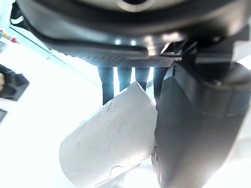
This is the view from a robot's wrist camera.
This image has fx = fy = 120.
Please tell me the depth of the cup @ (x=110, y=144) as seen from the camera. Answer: Looks like 8.9 cm.
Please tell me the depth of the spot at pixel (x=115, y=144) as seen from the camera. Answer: Looks like 8.8 cm.
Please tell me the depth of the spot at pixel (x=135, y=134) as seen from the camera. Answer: Looks like 8.4 cm.
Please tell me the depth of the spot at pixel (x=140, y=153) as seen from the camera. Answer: Looks like 8.5 cm.
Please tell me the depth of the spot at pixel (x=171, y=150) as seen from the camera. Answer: Looks like 5.8 cm.
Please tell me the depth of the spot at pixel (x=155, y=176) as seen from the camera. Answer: Looks like 7.6 cm.
